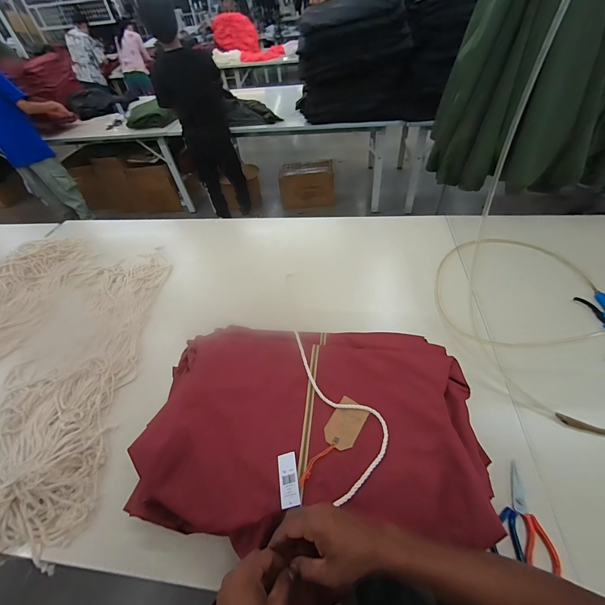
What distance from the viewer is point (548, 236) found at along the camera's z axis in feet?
3.576

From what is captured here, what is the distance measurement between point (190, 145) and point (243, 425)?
86.67 inches

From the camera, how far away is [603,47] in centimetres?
89.7

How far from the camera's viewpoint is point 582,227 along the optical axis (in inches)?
40.91

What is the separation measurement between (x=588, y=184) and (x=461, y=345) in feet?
2.991

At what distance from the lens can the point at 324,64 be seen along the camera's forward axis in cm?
188.8

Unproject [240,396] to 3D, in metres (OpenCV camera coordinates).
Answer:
(-0.125, 0.190, 0.597)

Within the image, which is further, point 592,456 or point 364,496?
point 592,456

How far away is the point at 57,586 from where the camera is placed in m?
1.151

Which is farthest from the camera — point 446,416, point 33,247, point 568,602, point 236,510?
point 33,247

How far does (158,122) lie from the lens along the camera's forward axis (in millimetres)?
2244

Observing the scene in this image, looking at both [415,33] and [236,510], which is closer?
[236,510]

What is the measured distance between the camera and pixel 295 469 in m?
0.510

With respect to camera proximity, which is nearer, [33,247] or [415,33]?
[33,247]

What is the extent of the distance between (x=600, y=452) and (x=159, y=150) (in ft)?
9.812

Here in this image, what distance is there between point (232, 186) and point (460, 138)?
177.2 cm

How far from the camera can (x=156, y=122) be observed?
223.6 centimetres

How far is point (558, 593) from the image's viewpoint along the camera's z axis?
0.993 feet

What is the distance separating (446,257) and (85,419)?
1.205 meters

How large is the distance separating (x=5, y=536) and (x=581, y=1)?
6.786 ft

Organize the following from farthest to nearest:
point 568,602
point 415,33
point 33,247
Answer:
point 415,33, point 33,247, point 568,602

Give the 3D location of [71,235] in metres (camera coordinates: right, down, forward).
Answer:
(-1.026, -0.298, 1.303)

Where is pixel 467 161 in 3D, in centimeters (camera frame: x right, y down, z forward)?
(65.3, -55.7, 116.3)
